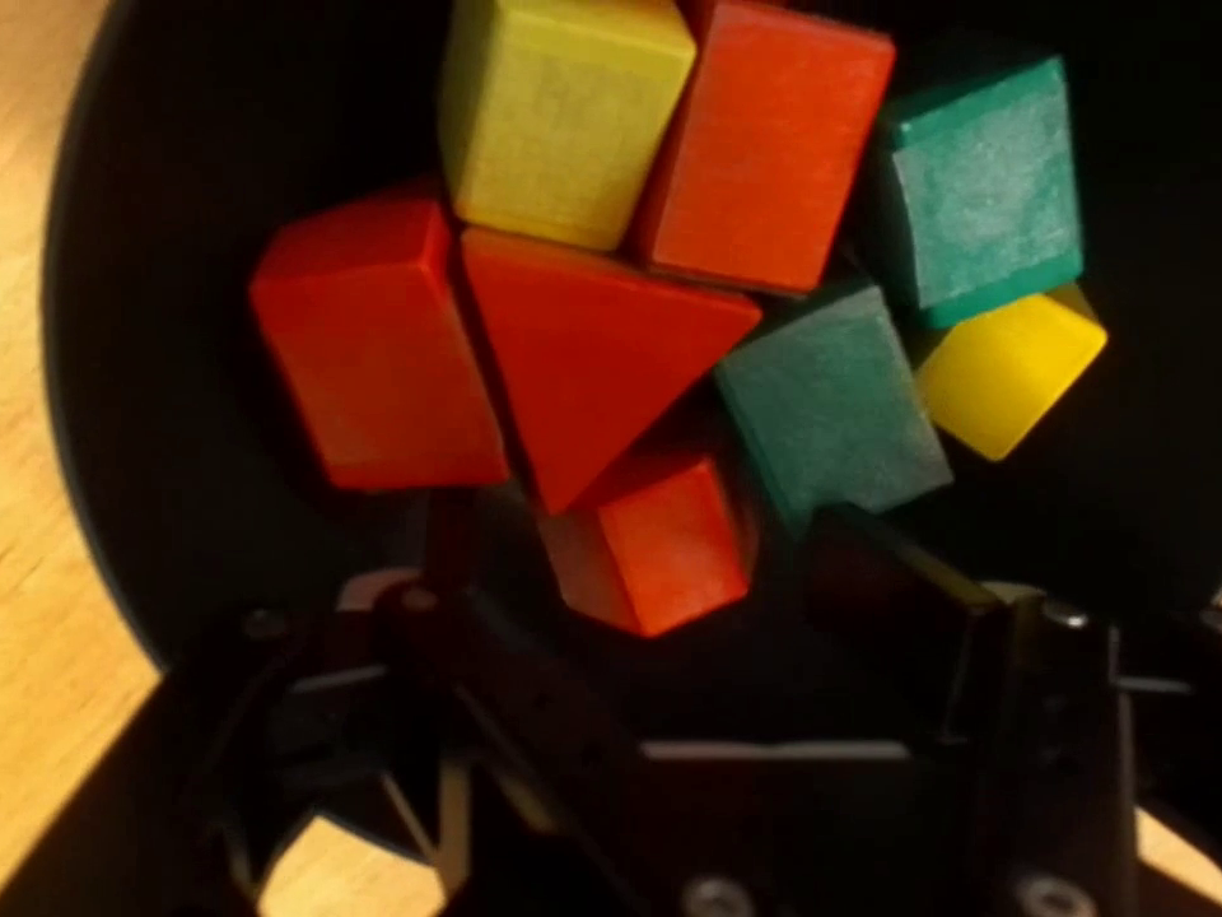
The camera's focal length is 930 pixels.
A horizontal line sweeps down the photo from the top edge. Which of the red triangle or the small red block at (672, 549) does it touch first?

the red triangle

Putting the smaller yellow block at (1010, 371) into the spot the red triangle currently occupies means moving it which way in the image, left or right?

left

When passing the red triangle over to the smaller yellow block at (1010, 371), does the object travel leftward in the photo?

no

